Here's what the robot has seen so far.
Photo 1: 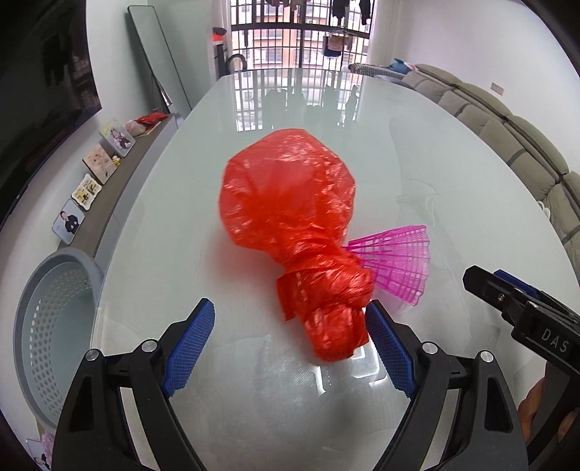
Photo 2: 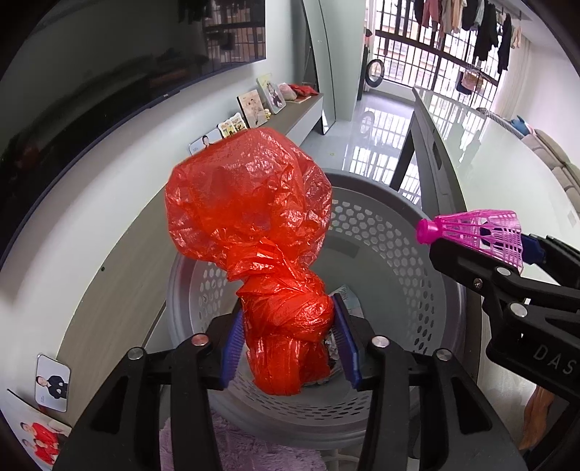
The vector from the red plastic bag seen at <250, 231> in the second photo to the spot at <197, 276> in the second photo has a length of ten centimetres.
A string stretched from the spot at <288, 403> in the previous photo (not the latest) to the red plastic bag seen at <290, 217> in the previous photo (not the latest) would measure eleven centimetres.
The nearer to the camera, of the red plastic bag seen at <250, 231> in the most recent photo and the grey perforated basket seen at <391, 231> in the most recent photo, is the red plastic bag.
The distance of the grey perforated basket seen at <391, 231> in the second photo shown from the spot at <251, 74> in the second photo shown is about one hundred twenty-two centimetres.
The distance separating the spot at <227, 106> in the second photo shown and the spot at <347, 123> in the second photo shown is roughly one hundred forty-eight centimetres.
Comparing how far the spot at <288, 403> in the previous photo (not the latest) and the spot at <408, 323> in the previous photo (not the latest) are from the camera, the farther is the spot at <408, 323> in the previous photo (not the latest).
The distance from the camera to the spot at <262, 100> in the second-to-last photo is forty-two centimetres.
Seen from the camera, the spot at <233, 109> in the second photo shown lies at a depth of ninety-eight centimetres.
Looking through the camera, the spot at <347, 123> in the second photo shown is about one hundred ninety-eight centimetres away.
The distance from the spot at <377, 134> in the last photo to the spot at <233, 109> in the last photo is one hundred forty-eight centimetres.
